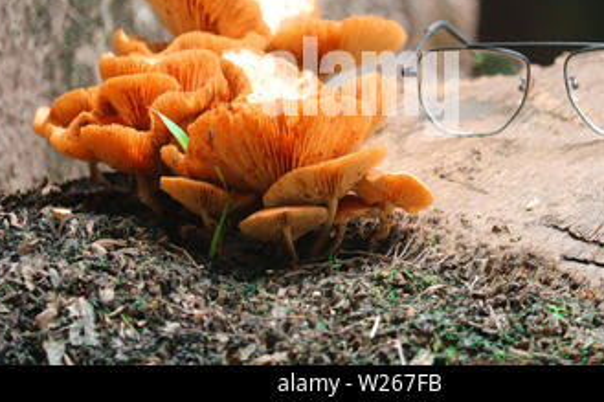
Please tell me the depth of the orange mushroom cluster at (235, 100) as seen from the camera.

About 401 millimeters

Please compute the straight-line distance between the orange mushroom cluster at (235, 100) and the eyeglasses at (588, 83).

About 222 millimeters

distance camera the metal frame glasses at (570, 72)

About 541 millimeters

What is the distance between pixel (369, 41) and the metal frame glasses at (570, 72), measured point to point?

About 124 millimeters

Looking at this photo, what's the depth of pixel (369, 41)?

About 478 millimeters

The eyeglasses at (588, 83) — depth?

About 544 millimeters

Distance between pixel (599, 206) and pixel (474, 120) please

About 111 millimeters

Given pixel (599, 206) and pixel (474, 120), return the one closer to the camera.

Pixel (599, 206)

